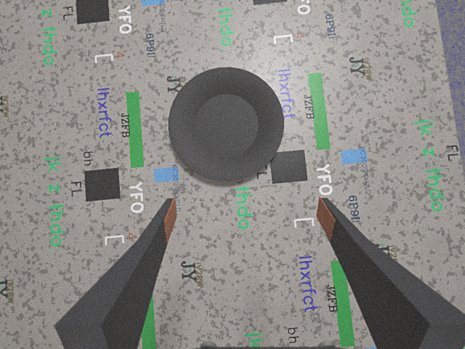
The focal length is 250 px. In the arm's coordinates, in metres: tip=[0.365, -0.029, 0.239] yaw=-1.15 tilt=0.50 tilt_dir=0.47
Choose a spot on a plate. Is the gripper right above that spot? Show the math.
Plate: at (226, 123)
Where the gripper would land: (242, 198)
Offset right in the image ≈ -0.025 m
Offset up in the image ≈ 0.118 m
Image right, in the arm's axes = (cos(yaw), sin(yaw)) = (cos(-1.15), sin(-1.15)) = (0.408, -0.913)
Image up, in the arm's axes = (-sin(yaw), cos(yaw)) = (0.913, 0.408)
Move = offset right × image right + offset up × image up = -0.025 × (0.408, -0.913) + 0.118 × (0.913, 0.408) = (0.098, 0.071) m
New position = tip + move = (0.365, -0.029) + (0.098, 0.071) = (0.463, 0.042) m
Distance to move = √(0.098² + 0.071²) = 0.121 m
Lined up (within 0.02 m)? 0.121 ≥ 0.02, so no
